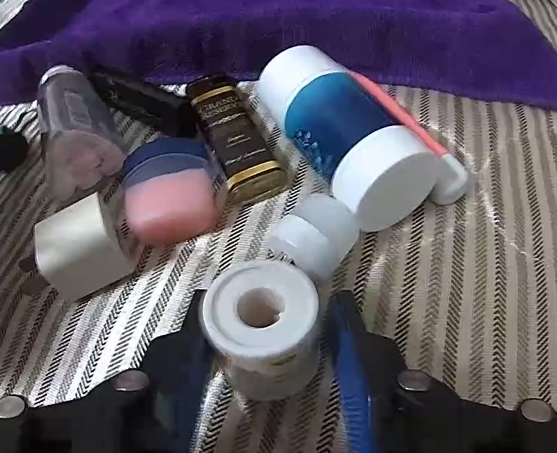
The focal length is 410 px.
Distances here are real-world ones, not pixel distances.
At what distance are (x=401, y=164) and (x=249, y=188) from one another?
0.196 ft

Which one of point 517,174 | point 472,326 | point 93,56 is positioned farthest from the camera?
point 93,56

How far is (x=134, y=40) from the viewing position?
186mm

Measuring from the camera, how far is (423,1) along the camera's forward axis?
0.744ft

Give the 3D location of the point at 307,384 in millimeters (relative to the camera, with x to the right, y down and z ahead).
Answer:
(8, 46, 115)

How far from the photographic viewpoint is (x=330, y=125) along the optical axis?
0.440ft

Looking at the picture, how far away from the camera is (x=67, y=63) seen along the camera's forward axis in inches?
7.90

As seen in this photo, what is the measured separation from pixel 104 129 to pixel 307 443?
0.149m

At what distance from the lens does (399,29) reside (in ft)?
0.535

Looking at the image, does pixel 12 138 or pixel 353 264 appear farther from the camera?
pixel 12 138

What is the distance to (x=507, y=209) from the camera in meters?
0.140

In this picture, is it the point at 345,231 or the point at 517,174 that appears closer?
the point at 345,231

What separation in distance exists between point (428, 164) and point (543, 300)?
0.062 meters

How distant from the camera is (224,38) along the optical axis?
0.180 meters

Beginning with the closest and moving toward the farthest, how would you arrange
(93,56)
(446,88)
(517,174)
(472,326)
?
1. (472,326)
2. (517,174)
3. (446,88)
4. (93,56)

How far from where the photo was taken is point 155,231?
0.467ft

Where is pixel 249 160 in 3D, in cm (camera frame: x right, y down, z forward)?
(-1.1, -2.5, 15.8)

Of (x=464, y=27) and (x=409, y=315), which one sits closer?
(x=409, y=315)

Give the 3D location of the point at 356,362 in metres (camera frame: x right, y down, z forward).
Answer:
(0.017, 0.029, 0.084)

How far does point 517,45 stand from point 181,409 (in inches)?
7.60

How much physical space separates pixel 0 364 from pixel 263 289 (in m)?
0.114

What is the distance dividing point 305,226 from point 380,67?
102 millimetres

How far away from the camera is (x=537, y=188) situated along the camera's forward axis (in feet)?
0.468
